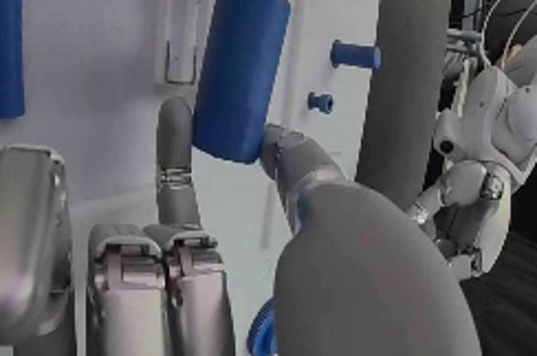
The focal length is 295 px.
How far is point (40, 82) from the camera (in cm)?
11.6
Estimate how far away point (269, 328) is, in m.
0.278
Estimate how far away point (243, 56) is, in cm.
11.3
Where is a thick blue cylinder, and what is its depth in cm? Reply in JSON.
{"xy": [241, 69], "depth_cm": 11.4}
